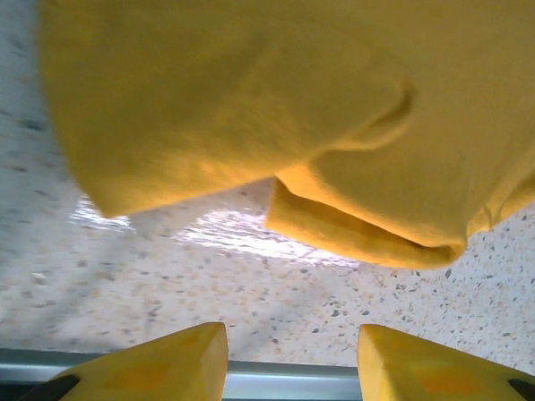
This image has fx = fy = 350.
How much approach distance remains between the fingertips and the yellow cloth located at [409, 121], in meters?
0.050
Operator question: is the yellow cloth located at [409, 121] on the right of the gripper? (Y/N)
Y
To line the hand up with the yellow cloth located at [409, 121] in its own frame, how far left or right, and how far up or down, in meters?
0.038 right; 0.048 up
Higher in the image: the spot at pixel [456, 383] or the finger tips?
the finger tips
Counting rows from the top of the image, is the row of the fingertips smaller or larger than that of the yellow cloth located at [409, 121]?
larger
